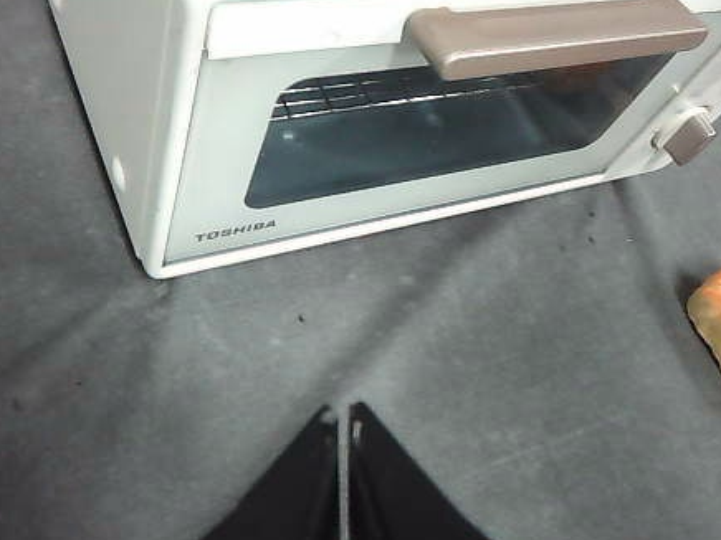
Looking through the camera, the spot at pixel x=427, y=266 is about 456 mm away.
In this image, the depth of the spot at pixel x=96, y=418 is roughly 349 mm.
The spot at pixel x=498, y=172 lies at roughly 434 mm from the camera.
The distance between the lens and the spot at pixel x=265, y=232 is 375 mm.
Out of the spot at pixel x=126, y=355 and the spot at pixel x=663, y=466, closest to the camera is the spot at pixel x=126, y=355.
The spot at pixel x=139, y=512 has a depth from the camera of 334 mm.
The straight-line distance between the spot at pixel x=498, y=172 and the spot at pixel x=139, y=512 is 261 mm.
